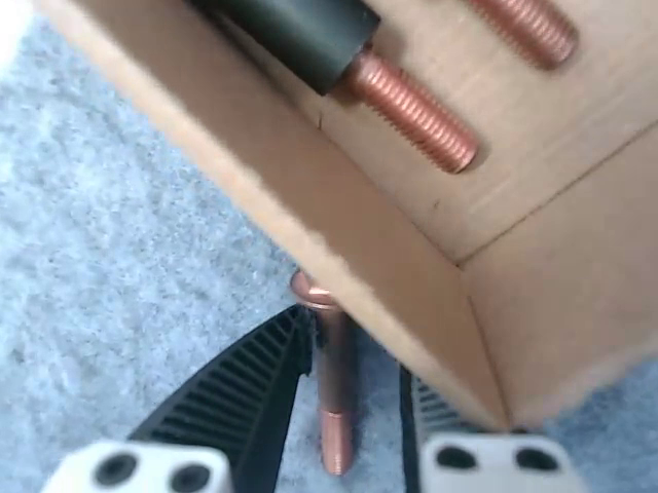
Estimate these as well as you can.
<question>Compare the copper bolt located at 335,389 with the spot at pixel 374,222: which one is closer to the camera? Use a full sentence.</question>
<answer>When the copper bolt located at 335,389 and the spot at pixel 374,222 are compared by distance to the camera, the closer is the spot at pixel 374,222.</answer>
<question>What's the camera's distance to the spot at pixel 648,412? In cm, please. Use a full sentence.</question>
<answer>Along the camera's viewing axis, the spot at pixel 648,412 is 13.0 centimeters out.</answer>
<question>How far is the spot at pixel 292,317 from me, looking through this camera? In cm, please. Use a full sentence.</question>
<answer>From the lens, the spot at pixel 292,317 is about 11.7 centimeters away.</answer>
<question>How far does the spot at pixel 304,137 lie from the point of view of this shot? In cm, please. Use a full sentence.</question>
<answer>The estimated depth of the spot at pixel 304,137 from the camera is 8.6 centimeters.</answer>
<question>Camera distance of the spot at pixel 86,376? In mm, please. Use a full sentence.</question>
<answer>The estimated depth of the spot at pixel 86,376 from the camera is 136 millimeters.</answer>
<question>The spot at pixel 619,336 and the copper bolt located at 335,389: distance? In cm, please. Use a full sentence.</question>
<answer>The real-world distance between the spot at pixel 619,336 and the copper bolt located at 335,389 is approximately 7.1 centimeters.</answer>
